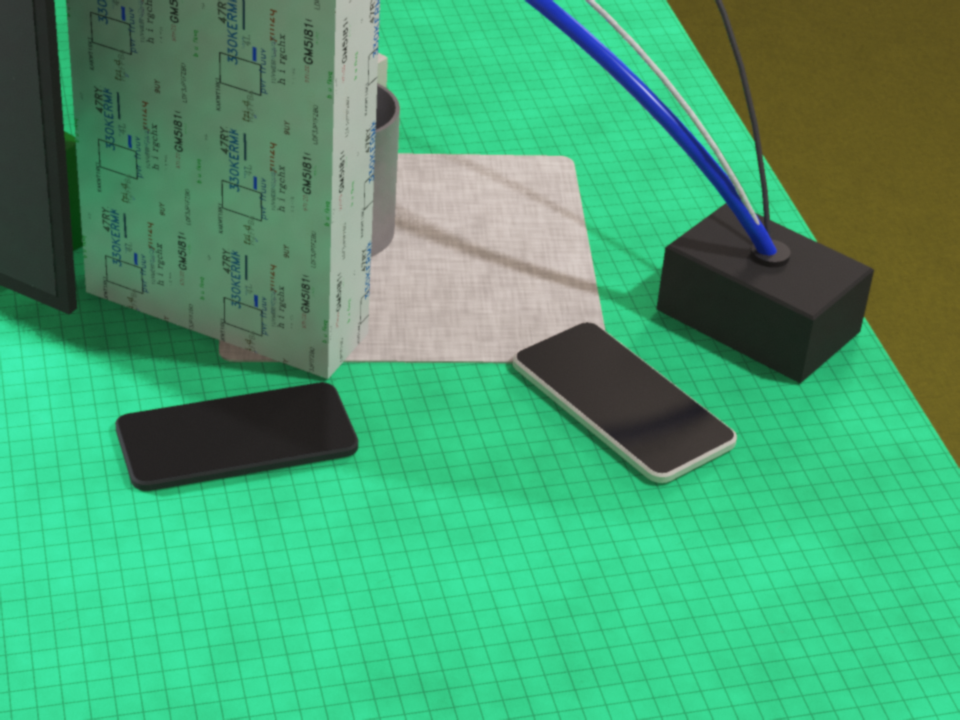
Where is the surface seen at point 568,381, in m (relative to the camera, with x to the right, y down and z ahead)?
(0.060, 0.015, 1.416)

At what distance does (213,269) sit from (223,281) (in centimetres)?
1.1

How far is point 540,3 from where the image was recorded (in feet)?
4.665

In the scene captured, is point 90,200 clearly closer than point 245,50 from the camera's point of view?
No

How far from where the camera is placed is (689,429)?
4.540ft

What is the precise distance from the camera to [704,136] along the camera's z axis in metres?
1.411

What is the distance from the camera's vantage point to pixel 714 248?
4.803ft

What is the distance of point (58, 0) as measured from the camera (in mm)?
1798

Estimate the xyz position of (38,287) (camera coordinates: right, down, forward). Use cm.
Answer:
(-27.6, -4.5, 130.3)

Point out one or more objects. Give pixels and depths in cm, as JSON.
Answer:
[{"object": "phone", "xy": [235, 436], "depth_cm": 135.3}]

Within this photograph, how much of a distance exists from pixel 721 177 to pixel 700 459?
0.200 meters

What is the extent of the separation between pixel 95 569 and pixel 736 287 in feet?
1.577

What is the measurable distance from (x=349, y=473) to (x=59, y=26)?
2.013ft

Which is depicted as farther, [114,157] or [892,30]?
[892,30]

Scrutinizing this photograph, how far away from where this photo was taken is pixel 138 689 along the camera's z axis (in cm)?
118.9

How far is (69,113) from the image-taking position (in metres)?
1.658

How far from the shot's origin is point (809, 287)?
1.434 meters

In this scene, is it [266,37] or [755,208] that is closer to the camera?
[266,37]
